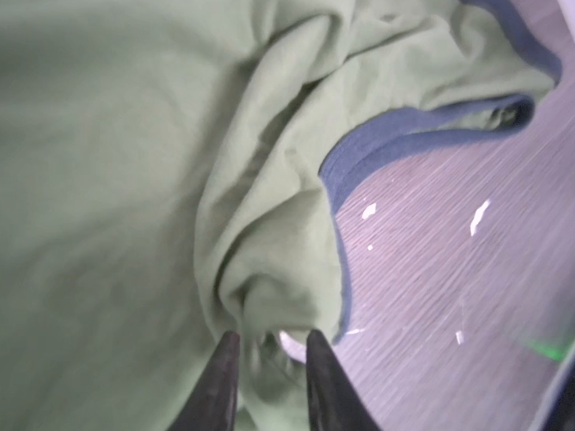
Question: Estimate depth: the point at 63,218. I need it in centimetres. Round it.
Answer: ~10 centimetres

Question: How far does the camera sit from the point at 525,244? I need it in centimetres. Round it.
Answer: ~26 centimetres

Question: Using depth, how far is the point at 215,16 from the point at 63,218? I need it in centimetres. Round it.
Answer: ~11 centimetres

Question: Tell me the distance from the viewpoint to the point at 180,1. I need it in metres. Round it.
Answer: ~0.12 metres

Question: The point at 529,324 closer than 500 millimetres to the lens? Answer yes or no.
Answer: Yes

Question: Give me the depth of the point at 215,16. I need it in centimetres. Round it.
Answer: ~12 centimetres

